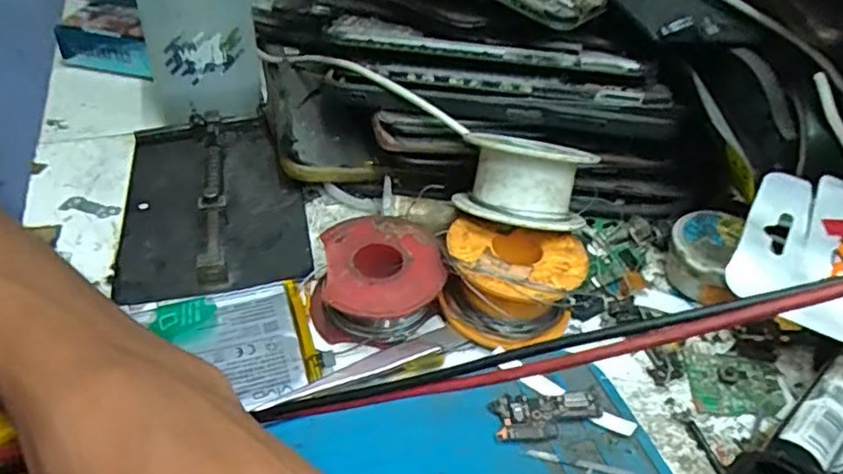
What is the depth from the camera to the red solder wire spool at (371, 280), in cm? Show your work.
Edges: (316, 285), (445, 284)
Physical size parallel to the image plane ≈ 5.0 cm
Apparent size = √((445 - 316)² + (285 - 284)²) = 129 px
Focal length ≈ 640 px
Depth = focal length × physical size / apparent size = 640 × 5.0 / 129 = 24.8 cm
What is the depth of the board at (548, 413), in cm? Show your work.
Edges: (489, 411), (600, 407)
Physical size parallel to the image plane ≈ 3.9 cm
Apparent size = √((600 - 489)² + (411 - 407)²) = 111 px
Depth = focal length × physical size / apparent size = 640 × 3.9 / 111 = 22.5 cm
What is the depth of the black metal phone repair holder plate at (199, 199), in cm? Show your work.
Edges: (113, 264), (312, 263)
Physical size parallel to the image plane ≈ 9.1 cm
Apparent size = √((312 - 113)² + (264 - 263)²) = 199 px
Depth = focal length × physical size / apparent size = 640 × 9.1 / 199 = 29.3 cm
